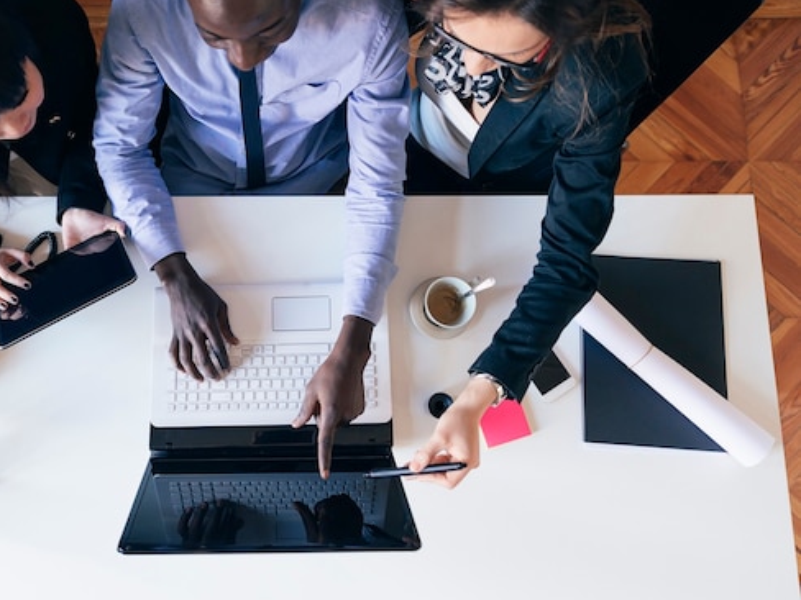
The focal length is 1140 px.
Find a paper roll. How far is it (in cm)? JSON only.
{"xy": [675, 384], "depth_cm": 159.2}
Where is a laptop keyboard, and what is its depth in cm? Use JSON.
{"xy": [258, 386], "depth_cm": 160.2}
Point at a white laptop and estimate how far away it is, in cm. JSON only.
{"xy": [265, 359], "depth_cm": 161.6}
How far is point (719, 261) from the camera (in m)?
1.691
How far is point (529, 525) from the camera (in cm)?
158.6
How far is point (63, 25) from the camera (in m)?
1.711
